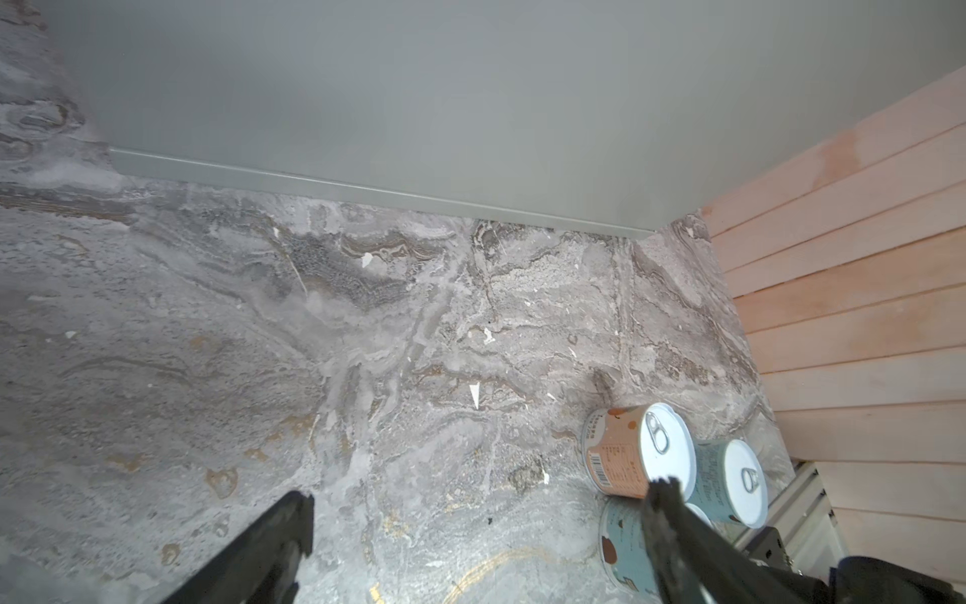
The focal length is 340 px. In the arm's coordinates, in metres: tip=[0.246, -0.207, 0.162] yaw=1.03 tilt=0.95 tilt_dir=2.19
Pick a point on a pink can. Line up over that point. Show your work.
Pink can: pixel (622, 454)
Where the gripper would land: (352, 479)
Offset right in the picture ≈ 0.206 m
Offset up in the picture ≈ 0.012 m
Picture right, in the arm's axes = (cos(yaw), sin(yaw)) = (cos(1.03), sin(1.03)) = (0.515, 0.857)
Picture up, in the arm's axes = (-sin(yaw), cos(yaw)) = (-0.857, 0.515)
Move = offset right · picture right + offset up · picture up = 0.206 · (0.515, 0.857) + 0.012 · (-0.857, 0.515) = (0.096, 0.183) m
New position = tip + move = (0.246, -0.207) + (0.096, 0.183) = (0.342, -0.024) m
Distance to move = √(0.096² + 0.183²) = 0.207 m
Lined up to begin with (within 0.02 m)? 0.207 ≥ 0.02, so no
